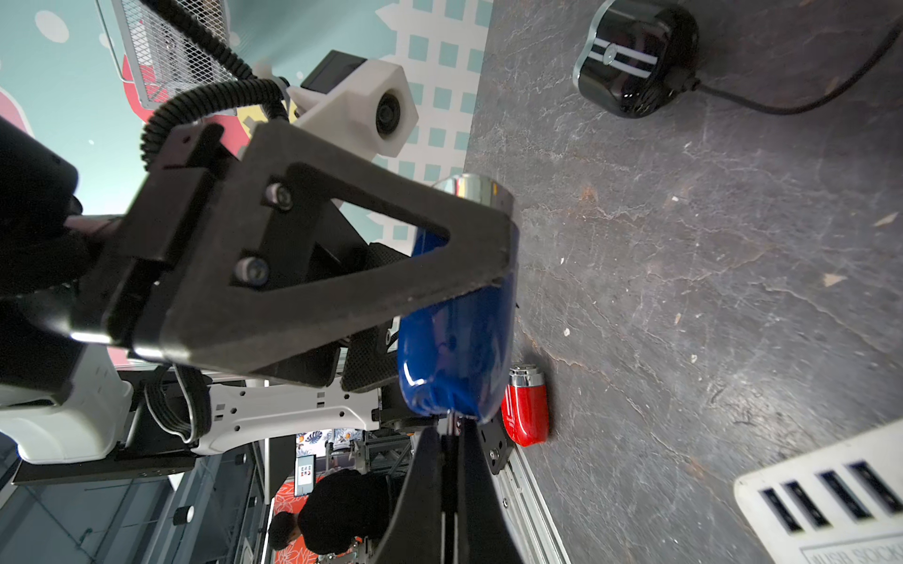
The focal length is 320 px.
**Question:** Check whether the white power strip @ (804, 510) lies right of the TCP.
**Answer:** Yes.

